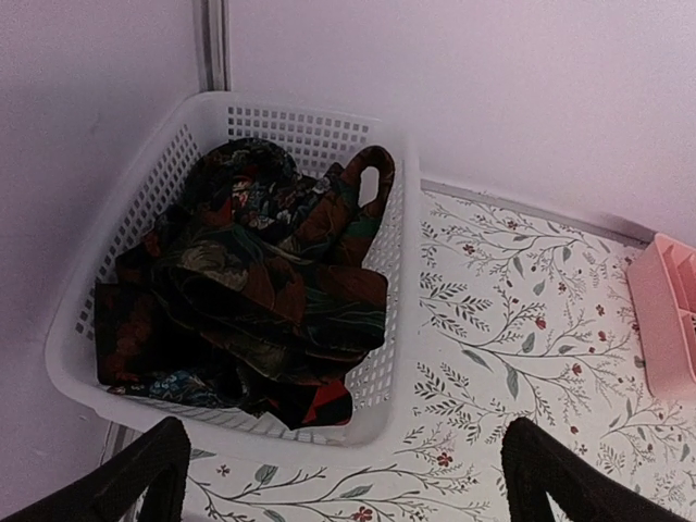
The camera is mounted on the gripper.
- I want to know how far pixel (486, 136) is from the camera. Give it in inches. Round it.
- Roughly 17 in from the viewpoint.
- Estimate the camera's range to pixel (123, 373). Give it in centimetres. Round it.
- That's 21 cm.
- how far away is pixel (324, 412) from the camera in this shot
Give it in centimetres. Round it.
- About 26 cm from the camera.
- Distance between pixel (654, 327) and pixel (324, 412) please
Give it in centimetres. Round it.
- Roughly 45 cm in a straight line.
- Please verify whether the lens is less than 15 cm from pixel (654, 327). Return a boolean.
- false
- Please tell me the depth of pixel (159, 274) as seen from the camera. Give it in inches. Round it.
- About 10 in.
